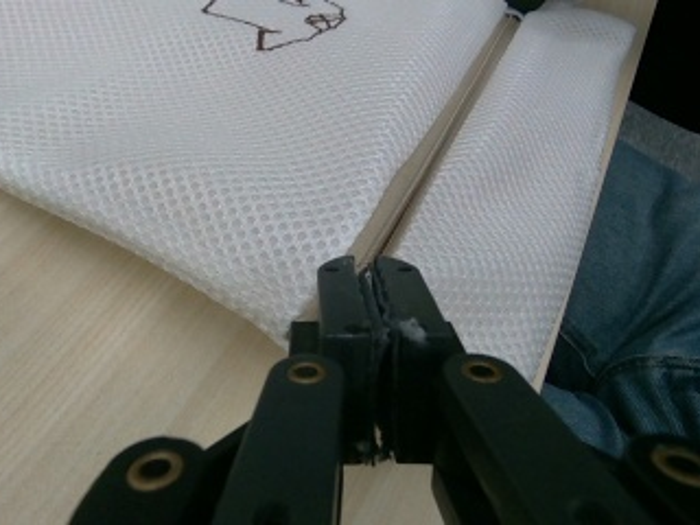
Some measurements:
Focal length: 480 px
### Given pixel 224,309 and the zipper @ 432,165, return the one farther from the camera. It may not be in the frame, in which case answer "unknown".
the zipper @ 432,165

